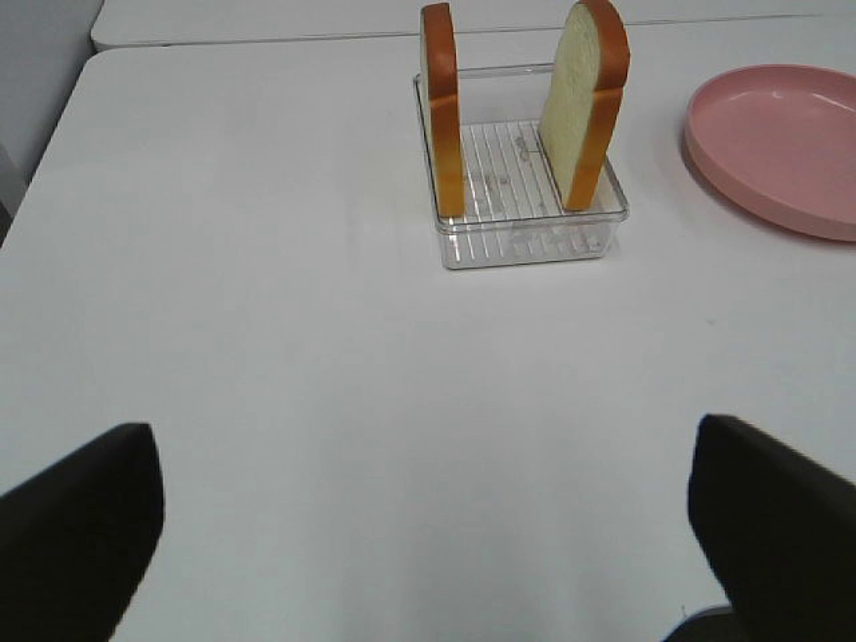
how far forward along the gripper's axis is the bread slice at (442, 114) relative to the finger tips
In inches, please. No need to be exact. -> roughly 14in
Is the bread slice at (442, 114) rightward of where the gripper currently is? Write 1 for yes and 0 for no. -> 1
